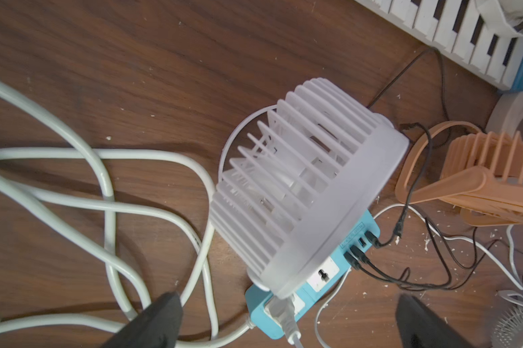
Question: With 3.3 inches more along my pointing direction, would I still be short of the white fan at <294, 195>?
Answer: No.

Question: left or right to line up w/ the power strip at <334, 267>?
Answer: Right.

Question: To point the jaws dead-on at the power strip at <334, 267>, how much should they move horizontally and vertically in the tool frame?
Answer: Right by 5.2 centimetres, down by 11.6 centimetres.

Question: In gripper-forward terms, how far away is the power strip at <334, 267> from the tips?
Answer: Around 10.6 centimetres.

